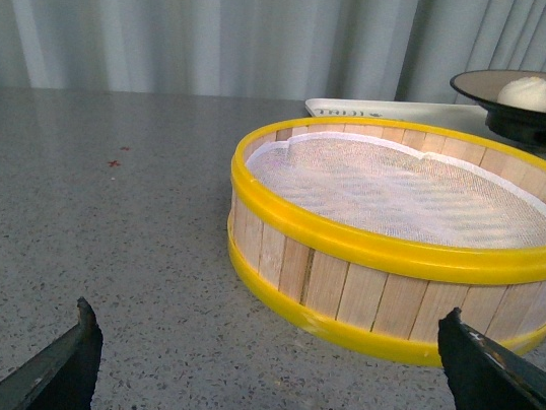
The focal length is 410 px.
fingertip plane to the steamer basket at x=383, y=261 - 74mm
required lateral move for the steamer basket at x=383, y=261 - right
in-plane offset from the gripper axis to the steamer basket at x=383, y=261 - 59mm to the right and 26mm down
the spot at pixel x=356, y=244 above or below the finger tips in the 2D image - above
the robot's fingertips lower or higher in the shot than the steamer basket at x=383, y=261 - lower
